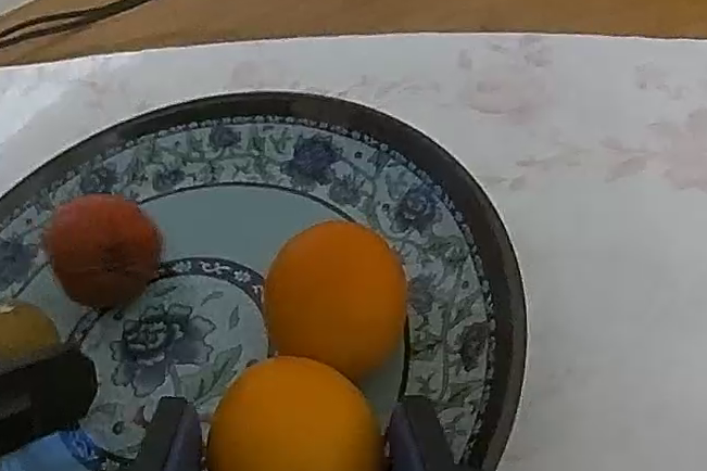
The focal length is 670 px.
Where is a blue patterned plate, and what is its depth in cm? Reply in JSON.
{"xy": [234, 174], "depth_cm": 20.7}
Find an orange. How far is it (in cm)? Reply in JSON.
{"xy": [337, 281], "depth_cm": 13.7}
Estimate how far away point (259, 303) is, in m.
0.173
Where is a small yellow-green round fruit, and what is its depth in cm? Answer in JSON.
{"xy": [11, 330], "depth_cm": 16.2}
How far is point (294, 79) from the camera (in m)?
0.255
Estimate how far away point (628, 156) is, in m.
0.179
